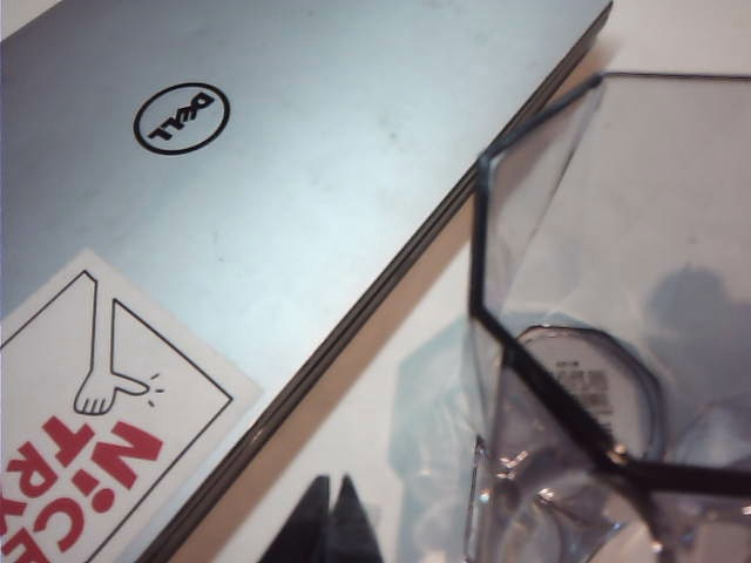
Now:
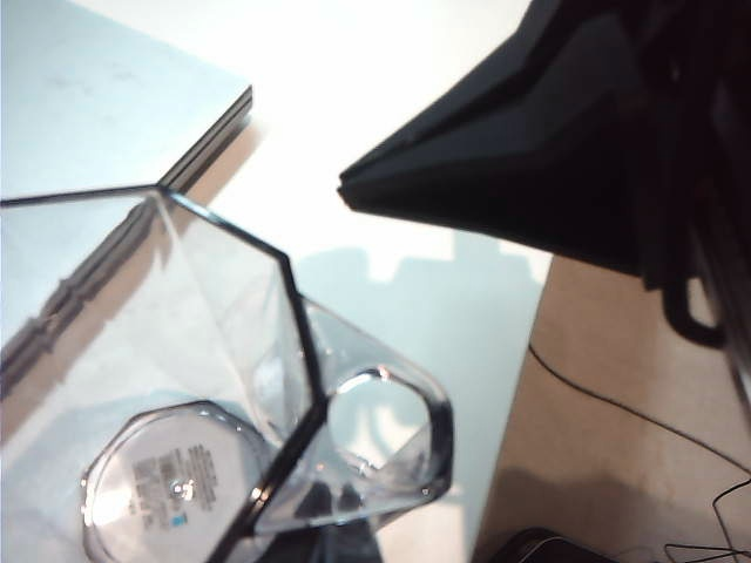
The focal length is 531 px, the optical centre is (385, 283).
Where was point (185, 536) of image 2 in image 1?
hidden
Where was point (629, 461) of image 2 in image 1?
out of view
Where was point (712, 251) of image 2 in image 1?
out of view
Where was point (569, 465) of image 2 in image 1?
out of view
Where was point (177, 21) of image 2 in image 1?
out of view
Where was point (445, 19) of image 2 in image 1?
out of view
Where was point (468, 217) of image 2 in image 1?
moved
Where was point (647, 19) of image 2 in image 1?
out of view
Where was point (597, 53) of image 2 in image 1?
out of view
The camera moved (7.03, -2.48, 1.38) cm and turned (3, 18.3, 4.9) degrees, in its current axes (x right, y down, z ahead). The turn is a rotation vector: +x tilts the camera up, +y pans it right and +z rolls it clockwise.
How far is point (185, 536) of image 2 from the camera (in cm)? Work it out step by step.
Same point in image 1: hidden, so can't triangulate
Estimated depth: about 16.8 cm
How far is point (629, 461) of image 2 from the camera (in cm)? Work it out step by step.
Same point in image 1: out of view, so can't triangulate
Estimated depth: about 96.8 cm
